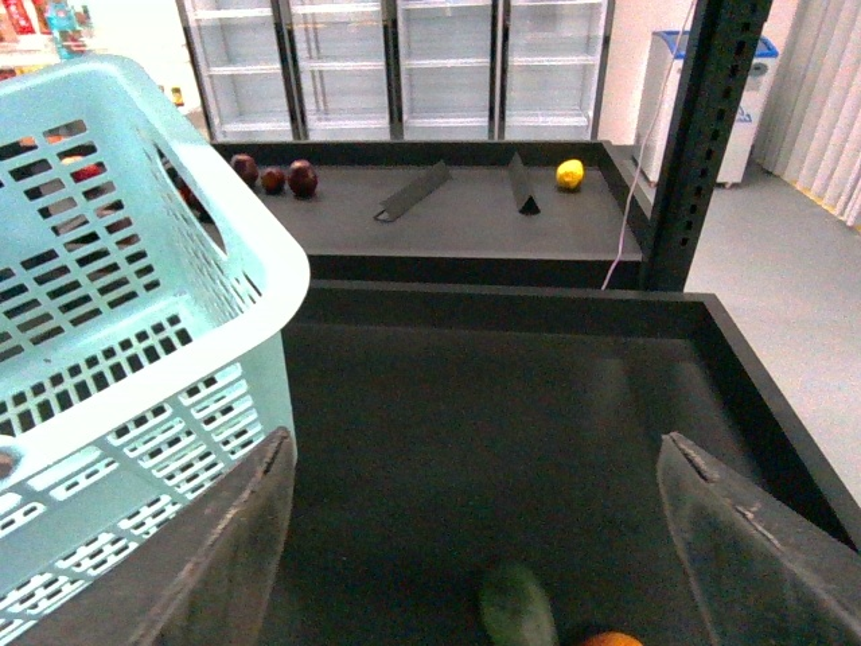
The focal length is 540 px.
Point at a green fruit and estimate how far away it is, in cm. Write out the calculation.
Location: (517, 604)
Endpoints: (479, 609), (550, 602)
Size in pixels = √((550 - 479)² + (609 - 602)²) = 71 px
Real size ≈ 6.0 cm
Distance = focal length · real size / size in pixels = 540 · 6.0 / 71 = 45.6 cm
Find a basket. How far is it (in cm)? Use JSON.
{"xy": [133, 310], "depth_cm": 43.0}
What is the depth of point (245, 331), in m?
0.195
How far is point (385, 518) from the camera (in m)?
0.556
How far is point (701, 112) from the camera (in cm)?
68.3
